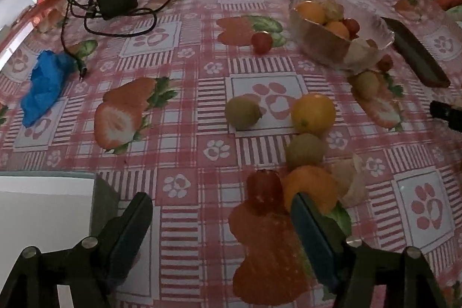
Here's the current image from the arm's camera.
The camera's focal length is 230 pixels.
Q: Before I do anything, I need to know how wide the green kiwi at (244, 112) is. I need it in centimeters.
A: 2.8
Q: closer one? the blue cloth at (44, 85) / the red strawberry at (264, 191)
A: red strawberry
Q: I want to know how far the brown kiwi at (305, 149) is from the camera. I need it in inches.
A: 5.7
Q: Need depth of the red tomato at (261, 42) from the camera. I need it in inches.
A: 8.7
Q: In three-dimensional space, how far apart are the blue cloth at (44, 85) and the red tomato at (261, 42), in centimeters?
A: 26.1
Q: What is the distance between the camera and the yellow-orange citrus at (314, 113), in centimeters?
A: 15.0
